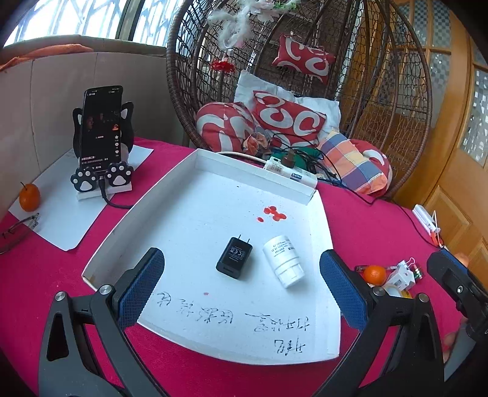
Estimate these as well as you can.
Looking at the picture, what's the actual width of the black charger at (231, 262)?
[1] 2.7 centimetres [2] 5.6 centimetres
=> 1
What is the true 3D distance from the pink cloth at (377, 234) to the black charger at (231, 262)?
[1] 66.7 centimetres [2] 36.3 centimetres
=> 2
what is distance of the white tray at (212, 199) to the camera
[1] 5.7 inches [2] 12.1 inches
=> 2
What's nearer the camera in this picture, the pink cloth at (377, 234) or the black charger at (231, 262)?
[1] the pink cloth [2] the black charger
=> 2
